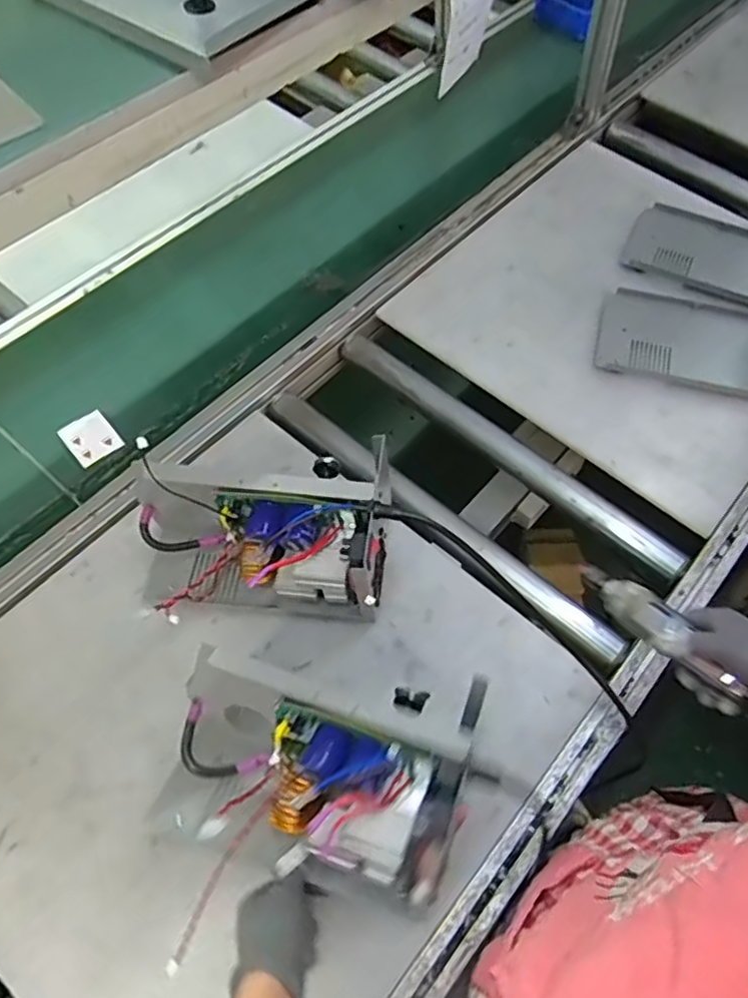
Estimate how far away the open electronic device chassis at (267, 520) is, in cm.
72.3
